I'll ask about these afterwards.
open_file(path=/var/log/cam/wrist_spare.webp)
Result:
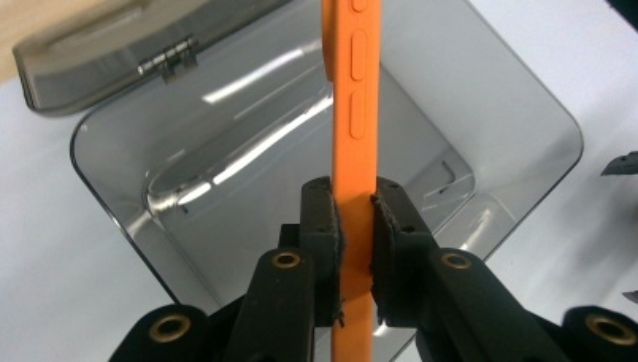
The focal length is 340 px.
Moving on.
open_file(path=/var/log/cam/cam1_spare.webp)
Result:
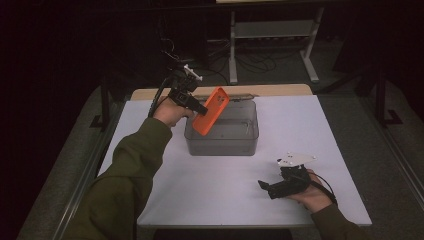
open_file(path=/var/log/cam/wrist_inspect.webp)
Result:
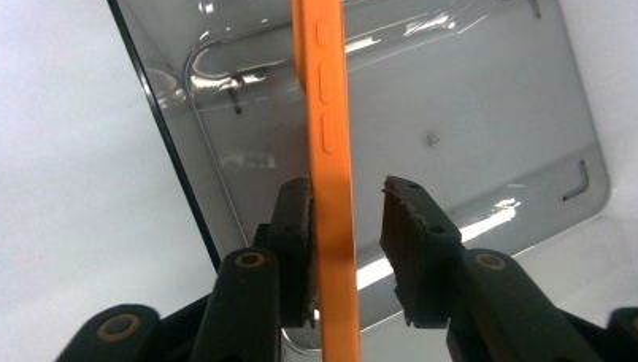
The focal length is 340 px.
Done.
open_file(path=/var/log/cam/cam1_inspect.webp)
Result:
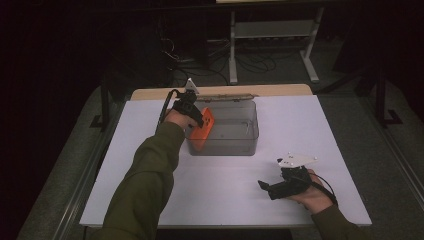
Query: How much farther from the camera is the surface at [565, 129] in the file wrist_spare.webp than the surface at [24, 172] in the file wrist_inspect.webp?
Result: 57 mm
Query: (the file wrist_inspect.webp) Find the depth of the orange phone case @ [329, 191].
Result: around 93 mm
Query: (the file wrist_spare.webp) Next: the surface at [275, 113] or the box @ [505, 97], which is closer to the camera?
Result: the box @ [505, 97]
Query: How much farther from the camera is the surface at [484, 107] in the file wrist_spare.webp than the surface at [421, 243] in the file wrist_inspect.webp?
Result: 174 mm
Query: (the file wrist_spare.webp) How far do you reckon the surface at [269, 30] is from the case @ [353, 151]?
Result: around 237 mm
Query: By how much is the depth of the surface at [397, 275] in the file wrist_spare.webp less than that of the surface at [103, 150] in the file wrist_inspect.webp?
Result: 78 mm
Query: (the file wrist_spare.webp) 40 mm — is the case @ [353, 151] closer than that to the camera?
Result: no
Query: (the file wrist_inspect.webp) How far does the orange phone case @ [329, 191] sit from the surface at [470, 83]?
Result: around 145 mm
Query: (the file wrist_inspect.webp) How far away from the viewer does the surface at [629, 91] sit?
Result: around 224 mm
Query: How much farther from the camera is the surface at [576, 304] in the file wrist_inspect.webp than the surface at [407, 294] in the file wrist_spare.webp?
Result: 136 mm
